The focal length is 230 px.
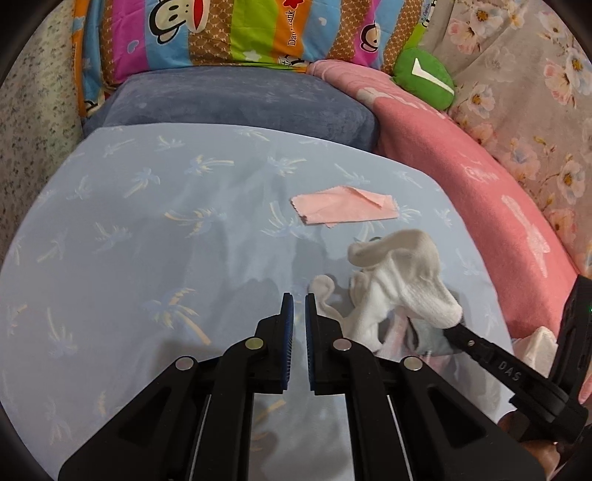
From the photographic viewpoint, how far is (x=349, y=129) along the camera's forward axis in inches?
21.85

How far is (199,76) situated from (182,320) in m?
0.649

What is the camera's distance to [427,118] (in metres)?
0.548

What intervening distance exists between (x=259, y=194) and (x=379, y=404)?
208 millimetres

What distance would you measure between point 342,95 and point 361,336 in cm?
69.8

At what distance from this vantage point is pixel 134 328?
0.390 ft

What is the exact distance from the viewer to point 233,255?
0.177 m

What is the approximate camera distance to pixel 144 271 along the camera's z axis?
0.477 feet

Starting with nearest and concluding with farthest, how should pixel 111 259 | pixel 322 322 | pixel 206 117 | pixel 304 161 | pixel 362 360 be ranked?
pixel 362 360, pixel 322 322, pixel 111 259, pixel 304 161, pixel 206 117

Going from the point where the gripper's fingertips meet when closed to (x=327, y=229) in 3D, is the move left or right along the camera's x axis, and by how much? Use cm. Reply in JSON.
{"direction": "right", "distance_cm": 2.5}

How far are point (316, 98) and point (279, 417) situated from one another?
0.640 m

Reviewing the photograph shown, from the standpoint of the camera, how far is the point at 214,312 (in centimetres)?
14.5

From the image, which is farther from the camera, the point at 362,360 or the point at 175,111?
the point at 175,111

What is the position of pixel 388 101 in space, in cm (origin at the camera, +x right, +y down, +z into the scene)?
(25.3, -40.7, 53.4)

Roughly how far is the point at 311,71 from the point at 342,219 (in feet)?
2.628

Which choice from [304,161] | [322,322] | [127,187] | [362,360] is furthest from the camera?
[304,161]

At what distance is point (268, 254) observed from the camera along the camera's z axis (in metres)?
0.185

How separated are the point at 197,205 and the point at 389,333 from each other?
20.2 cm

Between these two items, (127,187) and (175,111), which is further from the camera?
(175,111)

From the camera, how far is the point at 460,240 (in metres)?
0.282

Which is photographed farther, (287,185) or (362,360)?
(287,185)

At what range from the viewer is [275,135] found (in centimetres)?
30.3

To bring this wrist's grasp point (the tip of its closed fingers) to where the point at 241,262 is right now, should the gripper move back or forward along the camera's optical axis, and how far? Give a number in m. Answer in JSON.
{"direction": "forward", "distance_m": 0.044}

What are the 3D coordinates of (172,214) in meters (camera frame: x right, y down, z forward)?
(-0.117, -0.025, 0.183)

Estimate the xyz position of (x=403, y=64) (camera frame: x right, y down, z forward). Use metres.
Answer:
(0.494, -0.856, 0.762)

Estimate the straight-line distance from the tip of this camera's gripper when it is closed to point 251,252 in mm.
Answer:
70

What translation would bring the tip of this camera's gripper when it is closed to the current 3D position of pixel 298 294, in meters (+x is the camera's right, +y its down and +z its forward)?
(-0.002, 0.005, 0.040)
